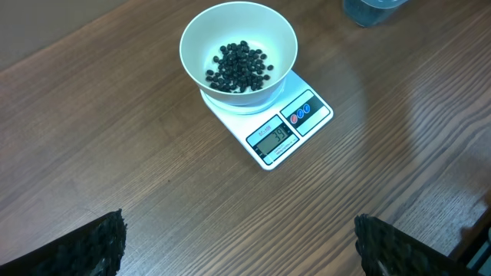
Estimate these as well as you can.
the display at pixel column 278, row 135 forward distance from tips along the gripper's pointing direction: 28.4 centimetres.
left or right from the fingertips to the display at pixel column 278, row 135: Right.
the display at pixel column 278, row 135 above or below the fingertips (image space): Above.
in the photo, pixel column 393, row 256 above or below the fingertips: Below.
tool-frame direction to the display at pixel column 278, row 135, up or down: Down.
